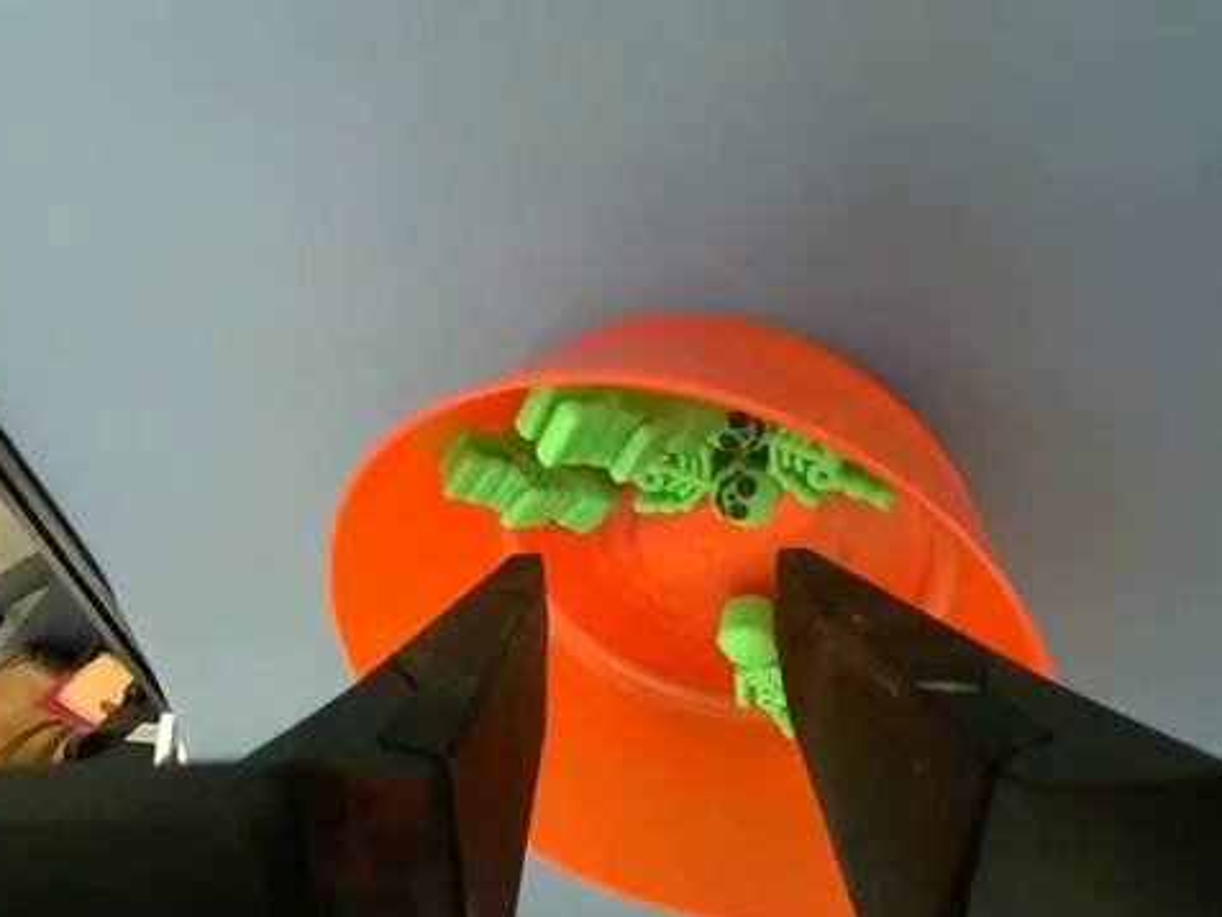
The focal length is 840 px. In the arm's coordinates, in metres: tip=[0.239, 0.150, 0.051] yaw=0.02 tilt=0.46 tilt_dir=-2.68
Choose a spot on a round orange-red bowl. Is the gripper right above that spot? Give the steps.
Round orange-red bowl: at (887, 475)
Where the gripper would land: (739, 445)
Gap right in the image ~ 0.024 m
Gap up in the image ~ 0.019 m (as if seen from straight overhead; perspective puts the point's pixel below the landing spot)
Image right, in the arm's axes = (cos(yaw), sin(yaw)) = (cos(0.02), sin(0.02)) = (1.000, 0.020)
Image up, in the arm's axes = (-sin(yaw), cos(yaw)) = (-0.020, 1.000)
Move = gap right * image right + gap up * image up = 0.024 * (1.000, 0.020) + 0.019 * (-0.020, 1.000) = (0.024, 0.019) m
New position = tip + move = (0.239, 0.150) + (0.024, 0.019) = (0.263, 0.169) m
Length of the move = sqrt(0.024**2 + 0.019**2) = 0.031 m
Lined up (within 0.02 m)? 0.031 >= 0.02, so no
